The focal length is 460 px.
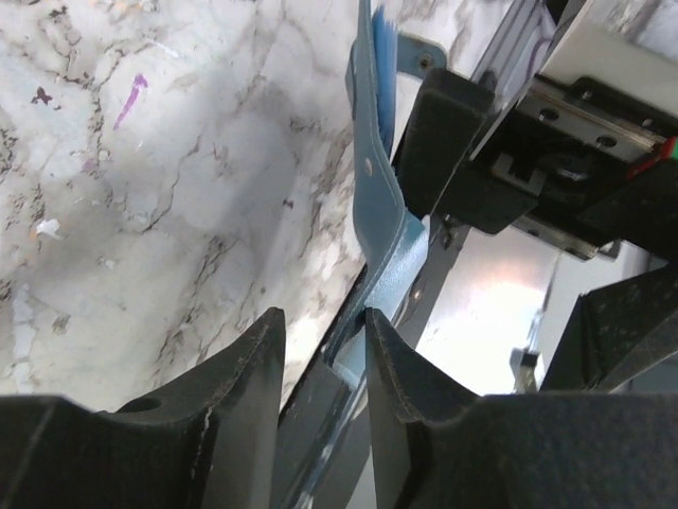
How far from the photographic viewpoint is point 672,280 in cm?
16.5

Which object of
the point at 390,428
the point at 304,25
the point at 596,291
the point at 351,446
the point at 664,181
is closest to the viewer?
the point at 390,428

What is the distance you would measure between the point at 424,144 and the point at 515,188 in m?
0.053

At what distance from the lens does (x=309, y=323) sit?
30.5cm

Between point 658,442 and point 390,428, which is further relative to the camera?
point 390,428

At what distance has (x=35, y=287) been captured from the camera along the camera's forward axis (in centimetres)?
16.8

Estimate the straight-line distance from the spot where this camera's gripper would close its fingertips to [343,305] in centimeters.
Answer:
18.7

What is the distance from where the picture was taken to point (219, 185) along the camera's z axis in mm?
232

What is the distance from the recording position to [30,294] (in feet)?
0.548

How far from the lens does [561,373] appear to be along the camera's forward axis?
0.200 m

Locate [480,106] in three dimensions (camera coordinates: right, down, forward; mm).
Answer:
(42, -44, 136)

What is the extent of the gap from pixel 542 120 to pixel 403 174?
0.162 feet

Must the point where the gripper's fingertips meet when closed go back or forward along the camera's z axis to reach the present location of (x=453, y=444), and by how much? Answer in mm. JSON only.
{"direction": "back", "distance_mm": 107}

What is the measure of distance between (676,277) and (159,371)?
218mm

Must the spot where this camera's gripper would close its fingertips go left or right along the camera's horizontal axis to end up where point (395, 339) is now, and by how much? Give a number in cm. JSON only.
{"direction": "right", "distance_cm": 1.9}

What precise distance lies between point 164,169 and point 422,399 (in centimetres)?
17.2

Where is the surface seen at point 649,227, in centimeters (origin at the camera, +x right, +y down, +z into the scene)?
(11.2, -1.0, 16.2)

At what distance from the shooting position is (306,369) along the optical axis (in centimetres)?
31.0

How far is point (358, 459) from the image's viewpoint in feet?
1.215

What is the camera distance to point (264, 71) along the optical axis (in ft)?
0.816

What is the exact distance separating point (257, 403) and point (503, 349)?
2.191ft

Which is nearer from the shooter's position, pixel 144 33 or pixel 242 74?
pixel 144 33

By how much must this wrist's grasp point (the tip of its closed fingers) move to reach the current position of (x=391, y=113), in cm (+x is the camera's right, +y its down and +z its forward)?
(2.4, -7.2, 1.9)

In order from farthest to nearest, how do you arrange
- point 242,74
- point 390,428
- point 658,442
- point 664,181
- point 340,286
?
point 340,286 > point 242,74 > point 664,181 > point 390,428 > point 658,442

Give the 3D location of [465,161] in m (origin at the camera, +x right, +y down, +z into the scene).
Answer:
(0.051, -0.038, 0.185)

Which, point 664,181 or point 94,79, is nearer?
point 664,181

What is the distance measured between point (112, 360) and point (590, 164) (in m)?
0.207
